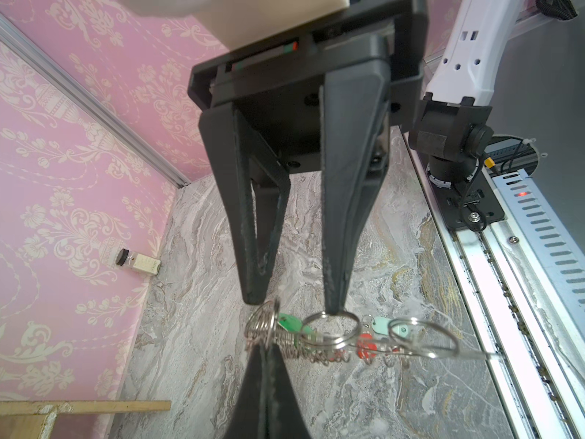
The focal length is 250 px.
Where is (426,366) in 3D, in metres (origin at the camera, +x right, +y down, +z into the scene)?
(0.173, 0.179, 0.347)

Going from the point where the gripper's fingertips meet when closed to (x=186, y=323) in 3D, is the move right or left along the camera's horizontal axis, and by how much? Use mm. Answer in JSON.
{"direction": "left", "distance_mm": 237}

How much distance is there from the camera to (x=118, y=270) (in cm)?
62.5

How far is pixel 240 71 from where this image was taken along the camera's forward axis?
10.6 centimetres

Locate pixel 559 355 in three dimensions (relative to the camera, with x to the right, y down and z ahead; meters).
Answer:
(0.290, 0.139, 0.307)

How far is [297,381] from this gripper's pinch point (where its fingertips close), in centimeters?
36.2

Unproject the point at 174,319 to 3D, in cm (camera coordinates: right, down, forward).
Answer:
(-29.0, 22.7, 57.4)

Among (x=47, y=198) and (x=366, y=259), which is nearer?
(x=366, y=259)

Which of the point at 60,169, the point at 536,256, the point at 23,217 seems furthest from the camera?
the point at 60,169

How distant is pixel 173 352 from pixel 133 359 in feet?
0.44

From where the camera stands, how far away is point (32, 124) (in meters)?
0.51

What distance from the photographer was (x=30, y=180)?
486mm

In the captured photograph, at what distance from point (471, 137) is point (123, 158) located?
2.750 ft

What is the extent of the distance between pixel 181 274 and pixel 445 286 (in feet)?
1.89

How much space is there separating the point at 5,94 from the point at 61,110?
105 millimetres

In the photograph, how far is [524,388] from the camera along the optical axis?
307mm

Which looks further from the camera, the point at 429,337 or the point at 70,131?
the point at 70,131

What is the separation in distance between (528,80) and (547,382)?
44.7cm

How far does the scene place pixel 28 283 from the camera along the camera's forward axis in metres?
0.45

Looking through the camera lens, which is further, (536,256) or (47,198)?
(47,198)

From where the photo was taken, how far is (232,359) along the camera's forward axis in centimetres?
46.4

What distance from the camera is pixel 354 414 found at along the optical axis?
0.35m

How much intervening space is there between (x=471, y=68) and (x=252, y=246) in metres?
0.36

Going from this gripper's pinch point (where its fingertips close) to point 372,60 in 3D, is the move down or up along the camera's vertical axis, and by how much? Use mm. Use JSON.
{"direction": "up", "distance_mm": 100}

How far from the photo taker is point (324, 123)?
90 mm

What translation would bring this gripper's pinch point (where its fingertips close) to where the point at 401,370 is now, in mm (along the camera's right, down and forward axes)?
(156, 141, 262)

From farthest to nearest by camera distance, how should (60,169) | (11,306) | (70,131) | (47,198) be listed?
(70,131) > (60,169) > (47,198) > (11,306)
